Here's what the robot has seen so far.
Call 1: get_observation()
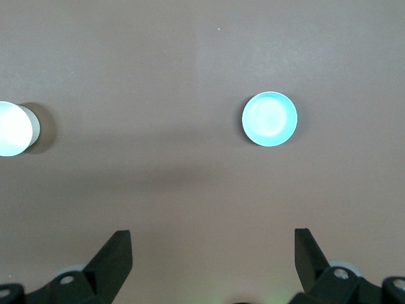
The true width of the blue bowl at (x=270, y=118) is 123 mm.
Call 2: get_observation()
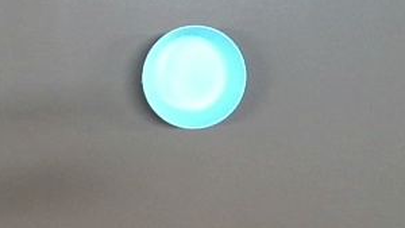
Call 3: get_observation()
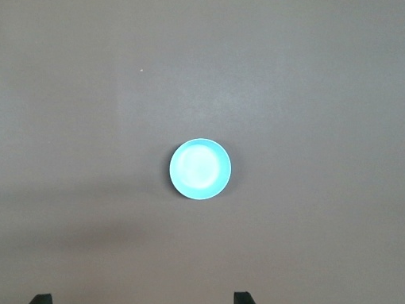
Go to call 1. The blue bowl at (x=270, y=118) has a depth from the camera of 628 mm.
